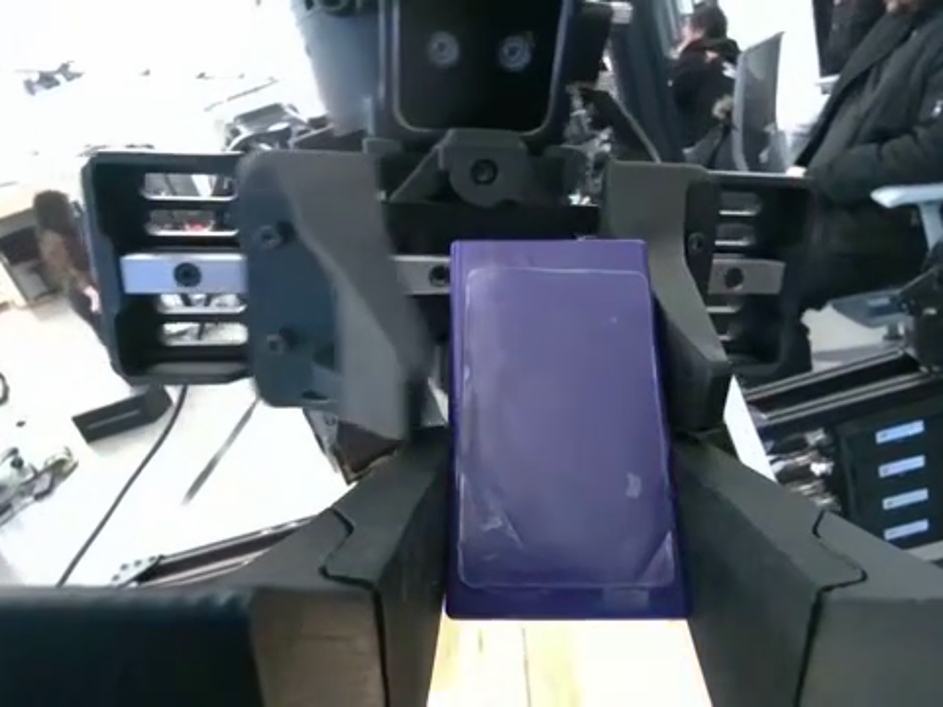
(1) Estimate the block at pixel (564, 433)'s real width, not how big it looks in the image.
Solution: Somewhere near 3.3 cm.
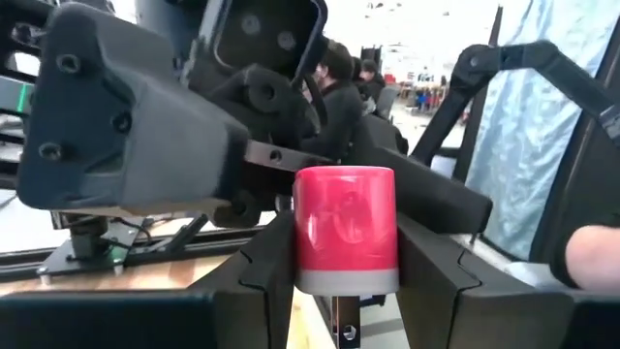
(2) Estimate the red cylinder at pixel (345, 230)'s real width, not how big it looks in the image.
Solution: Somewhere near 2.8 cm.
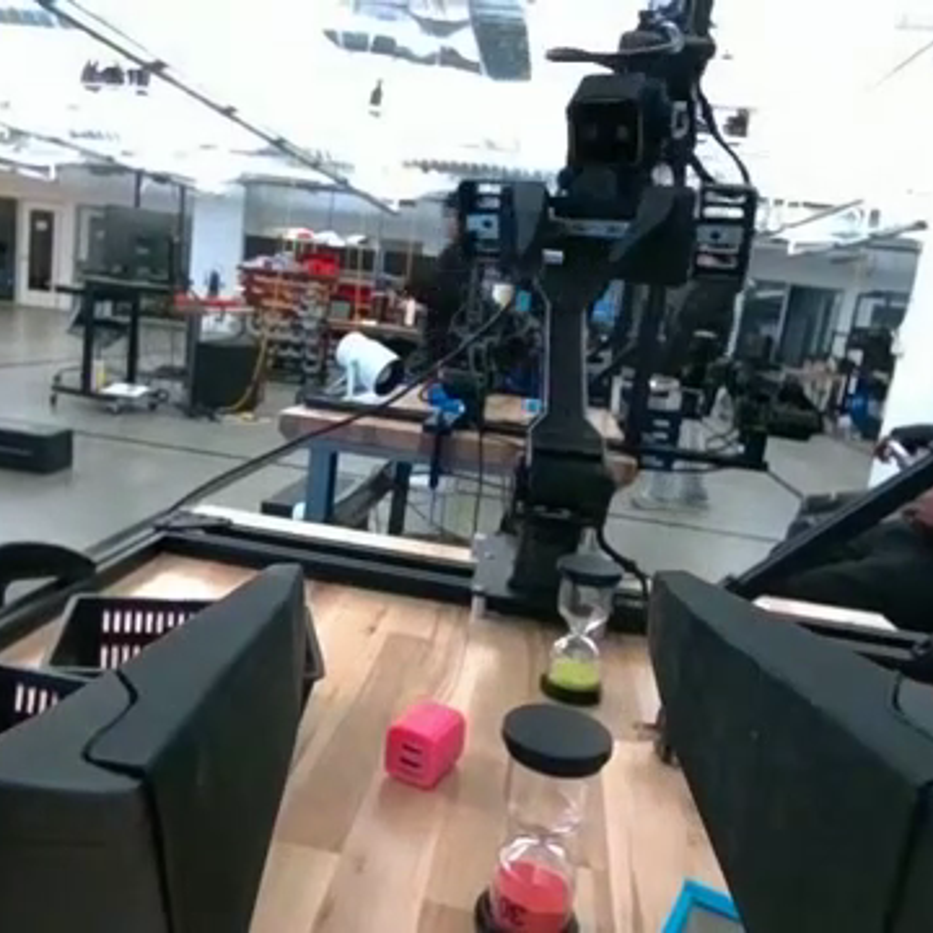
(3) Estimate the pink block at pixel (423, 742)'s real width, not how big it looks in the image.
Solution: Somewhere near 5.3 cm.
